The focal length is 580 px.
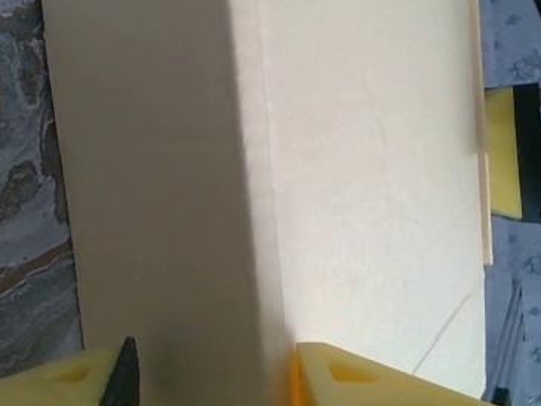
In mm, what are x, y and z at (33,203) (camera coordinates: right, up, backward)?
(-41, 0, -96)

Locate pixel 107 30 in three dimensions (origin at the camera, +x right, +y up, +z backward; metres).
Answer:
(-0.025, 0.027, -0.086)

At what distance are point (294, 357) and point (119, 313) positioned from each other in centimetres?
3.0

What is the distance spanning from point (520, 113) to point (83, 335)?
0.720ft

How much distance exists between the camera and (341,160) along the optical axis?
4.23 inches

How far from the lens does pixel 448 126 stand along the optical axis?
171 mm

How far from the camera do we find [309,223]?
0.096 metres

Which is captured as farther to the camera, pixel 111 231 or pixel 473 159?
pixel 473 159

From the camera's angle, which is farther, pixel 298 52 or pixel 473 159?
pixel 473 159

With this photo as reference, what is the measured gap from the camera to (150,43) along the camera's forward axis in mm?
82

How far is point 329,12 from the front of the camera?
10.2 cm

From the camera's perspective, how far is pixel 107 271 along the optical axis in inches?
3.85

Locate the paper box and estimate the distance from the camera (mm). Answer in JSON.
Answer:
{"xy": [309, 100], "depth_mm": 95}

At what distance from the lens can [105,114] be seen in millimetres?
90

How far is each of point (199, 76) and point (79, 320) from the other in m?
0.054

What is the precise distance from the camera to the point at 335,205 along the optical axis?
0.344ft

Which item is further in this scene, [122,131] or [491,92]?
[491,92]
